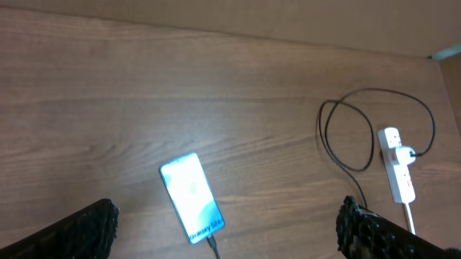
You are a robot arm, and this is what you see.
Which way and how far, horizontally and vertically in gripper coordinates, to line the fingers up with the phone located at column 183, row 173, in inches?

left: 3.6 inches; down: 8.0 inches

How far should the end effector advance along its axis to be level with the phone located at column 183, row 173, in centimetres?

around 29.7 centimetres

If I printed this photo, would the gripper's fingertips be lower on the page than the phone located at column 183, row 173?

yes

